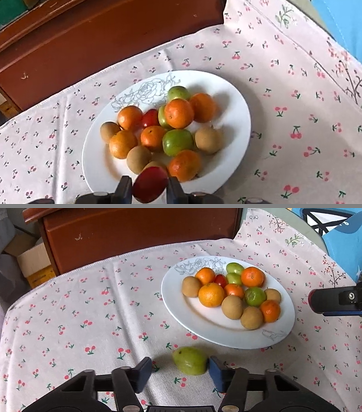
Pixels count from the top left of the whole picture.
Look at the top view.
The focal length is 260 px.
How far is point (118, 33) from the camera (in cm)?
40.8
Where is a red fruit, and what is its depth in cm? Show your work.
Position in the image: (151, 184)
Edges: (139, 175), (161, 193)
Size in pixels = √((161 - 139)² + (193 - 175)²) = 28 px
Physical size ≈ 1.6 cm
Depth = focal length · physical size / size in pixels = 260 · 1.6 / 28 = 14.9 cm
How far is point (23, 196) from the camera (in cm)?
33.7
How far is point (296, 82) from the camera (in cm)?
27.2
